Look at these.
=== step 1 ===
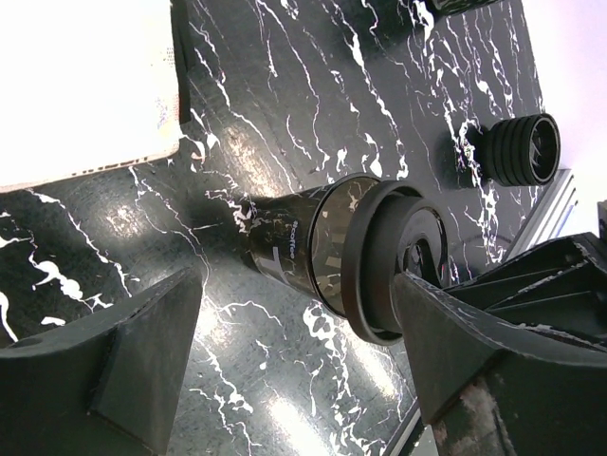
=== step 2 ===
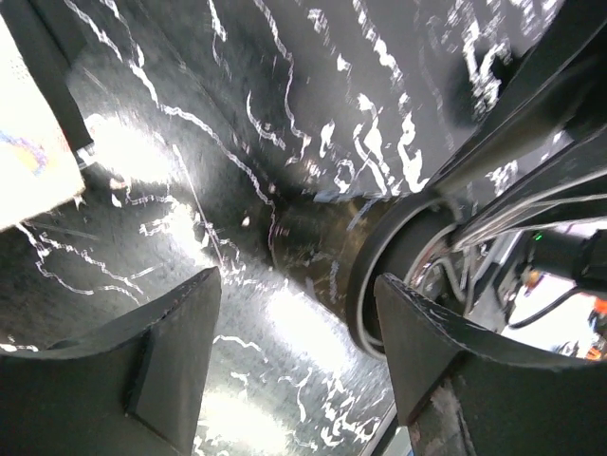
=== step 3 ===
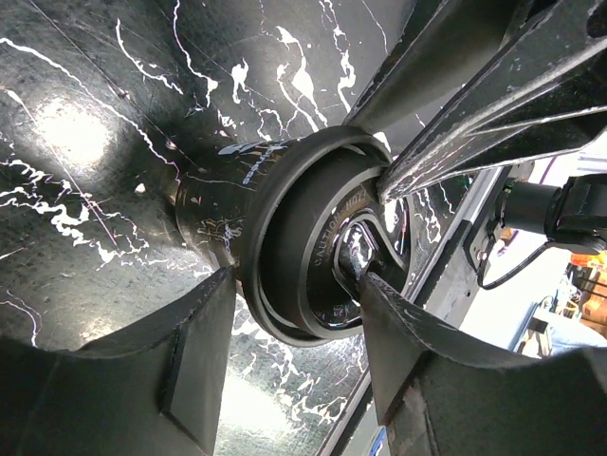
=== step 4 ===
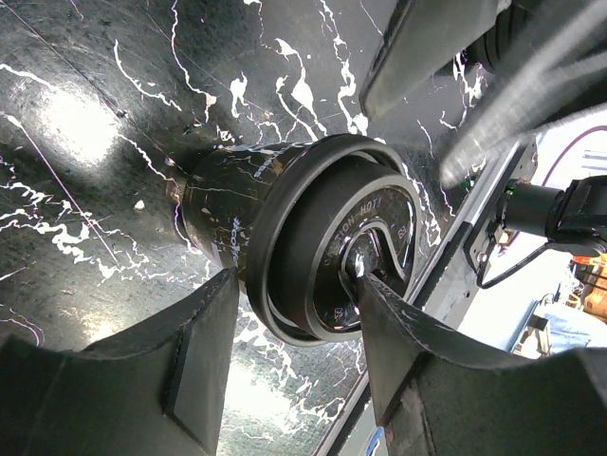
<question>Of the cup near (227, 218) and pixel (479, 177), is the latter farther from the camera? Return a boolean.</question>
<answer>true</answer>
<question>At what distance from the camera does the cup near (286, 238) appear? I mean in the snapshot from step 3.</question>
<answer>12.0 centimetres</answer>
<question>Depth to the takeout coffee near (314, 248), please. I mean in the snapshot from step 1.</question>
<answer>19.8 centimetres</answer>
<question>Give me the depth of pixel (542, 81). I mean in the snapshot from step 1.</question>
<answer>61.2 centimetres</answer>
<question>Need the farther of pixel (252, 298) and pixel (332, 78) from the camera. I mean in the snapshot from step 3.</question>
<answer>pixel (332, 78)</answer>
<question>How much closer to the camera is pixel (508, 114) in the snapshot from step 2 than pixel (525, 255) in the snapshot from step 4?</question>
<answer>48.3 centimetres</answer>
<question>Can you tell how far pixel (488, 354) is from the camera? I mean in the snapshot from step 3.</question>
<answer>6.8 centimetres</answer>
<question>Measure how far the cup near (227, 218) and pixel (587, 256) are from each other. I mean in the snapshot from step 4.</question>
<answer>43.7 centimetres</answer>
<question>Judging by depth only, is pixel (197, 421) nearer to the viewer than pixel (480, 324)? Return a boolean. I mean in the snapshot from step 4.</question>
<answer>true</answer>
